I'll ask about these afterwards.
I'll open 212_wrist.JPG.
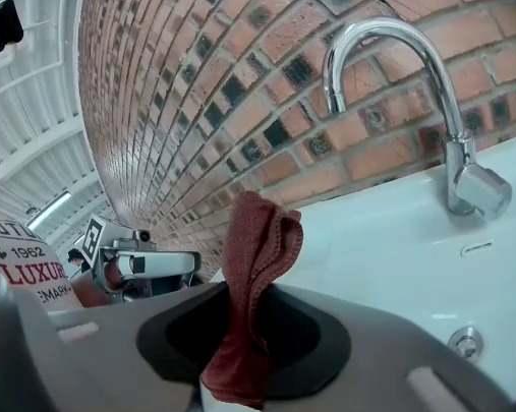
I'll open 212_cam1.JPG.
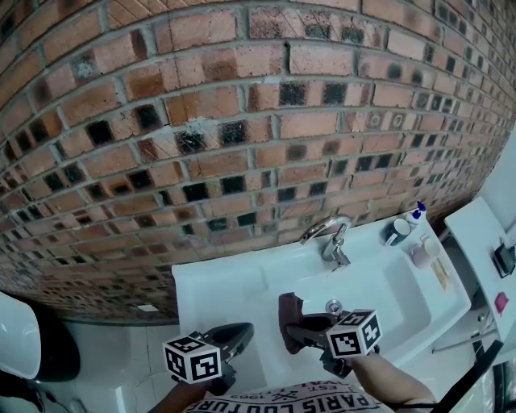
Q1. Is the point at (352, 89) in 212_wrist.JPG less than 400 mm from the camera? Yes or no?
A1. Yes.

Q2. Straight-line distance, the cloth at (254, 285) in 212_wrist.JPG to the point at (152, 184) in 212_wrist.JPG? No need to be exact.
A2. Roughly 858 mm.

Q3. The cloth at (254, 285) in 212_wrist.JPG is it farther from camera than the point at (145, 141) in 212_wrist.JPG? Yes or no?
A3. No.

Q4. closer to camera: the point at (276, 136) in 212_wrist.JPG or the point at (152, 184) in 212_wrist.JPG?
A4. The point at (276, 136) in 212_wrist.JPG.

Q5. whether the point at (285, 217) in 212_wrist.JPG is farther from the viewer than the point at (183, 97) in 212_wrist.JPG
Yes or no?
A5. No.

